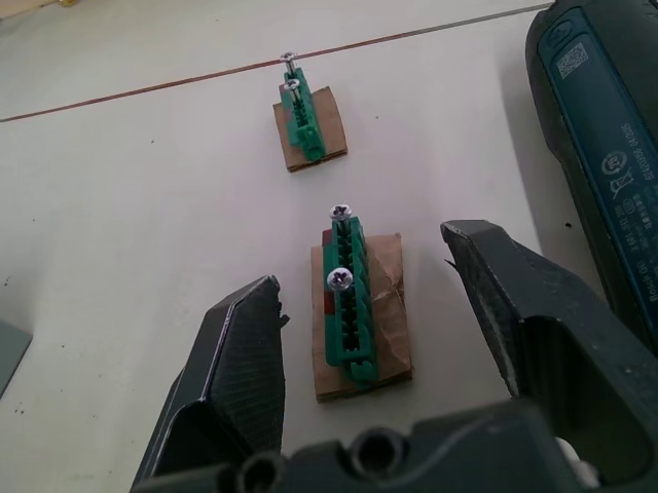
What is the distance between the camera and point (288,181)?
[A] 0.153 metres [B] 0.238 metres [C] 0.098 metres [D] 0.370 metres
[A] 0.153 metres
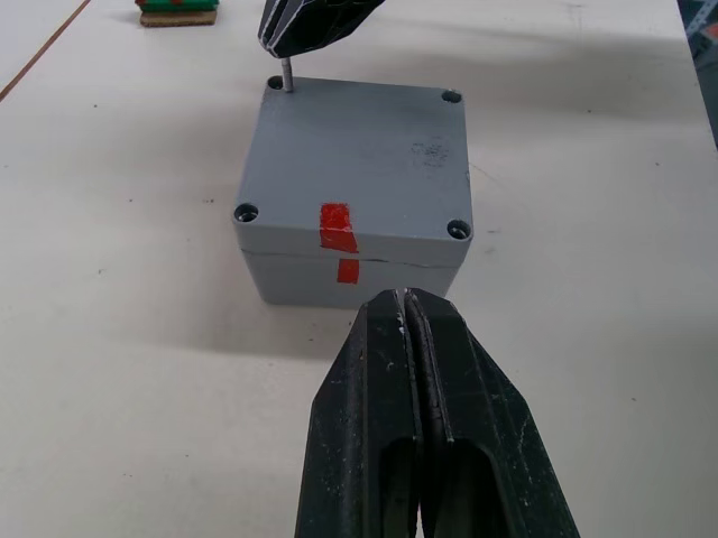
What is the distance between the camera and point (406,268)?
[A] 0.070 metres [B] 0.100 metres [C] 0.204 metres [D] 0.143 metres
[D] 0.143 metres
